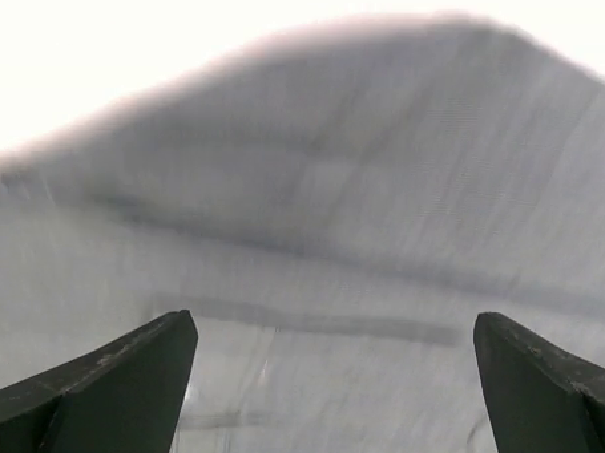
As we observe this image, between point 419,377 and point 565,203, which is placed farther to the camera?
point 419,377

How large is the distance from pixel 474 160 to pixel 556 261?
61 millimetres

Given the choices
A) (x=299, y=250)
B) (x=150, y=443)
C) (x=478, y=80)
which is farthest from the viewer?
(x=299, y=250)

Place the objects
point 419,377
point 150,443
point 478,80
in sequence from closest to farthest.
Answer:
point 150,443 < point 478,80 < point 419,377

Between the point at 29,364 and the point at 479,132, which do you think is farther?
the point at 29,364

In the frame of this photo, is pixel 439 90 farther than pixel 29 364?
No

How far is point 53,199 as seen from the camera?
0.188 meters

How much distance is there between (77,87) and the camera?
6.86 inches

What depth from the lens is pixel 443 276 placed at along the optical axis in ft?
0.689

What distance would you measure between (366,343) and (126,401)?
13.3 centimetres

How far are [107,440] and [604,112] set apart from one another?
0.188 m

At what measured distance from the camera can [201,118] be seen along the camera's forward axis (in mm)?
180

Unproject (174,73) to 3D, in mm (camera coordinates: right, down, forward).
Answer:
(-40, -48, 174)

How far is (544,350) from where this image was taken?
0.335 feet

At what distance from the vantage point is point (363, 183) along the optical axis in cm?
19.1

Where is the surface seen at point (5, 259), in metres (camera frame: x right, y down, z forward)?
(-0.106, 0.012, 0.196)

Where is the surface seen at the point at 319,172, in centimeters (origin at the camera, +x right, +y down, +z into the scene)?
(0.7, -1.9, 18.8)

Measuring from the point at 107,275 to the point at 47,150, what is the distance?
0.049m

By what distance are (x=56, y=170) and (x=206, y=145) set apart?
0.051 m

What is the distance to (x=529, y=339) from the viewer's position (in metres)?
0.110

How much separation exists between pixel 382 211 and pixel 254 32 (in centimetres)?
7.6

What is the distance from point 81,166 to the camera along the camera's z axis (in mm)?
185

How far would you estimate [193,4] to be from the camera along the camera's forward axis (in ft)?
0.543
